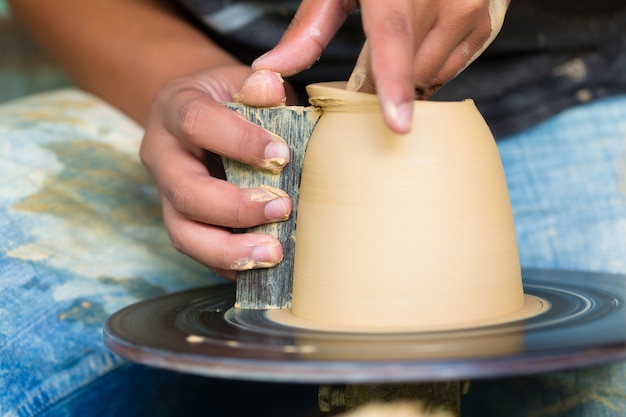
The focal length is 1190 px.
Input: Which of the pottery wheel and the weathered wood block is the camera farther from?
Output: the weathered wood block
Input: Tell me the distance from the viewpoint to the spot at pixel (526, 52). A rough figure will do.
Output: approximately 36 in
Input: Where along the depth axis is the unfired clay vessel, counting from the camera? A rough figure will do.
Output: approximately 24 in
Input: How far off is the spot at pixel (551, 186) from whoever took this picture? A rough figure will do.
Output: approximately 35 in
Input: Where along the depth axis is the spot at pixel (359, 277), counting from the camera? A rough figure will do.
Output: approximately 24 in
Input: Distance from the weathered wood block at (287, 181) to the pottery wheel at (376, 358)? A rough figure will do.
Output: approximately 6 in
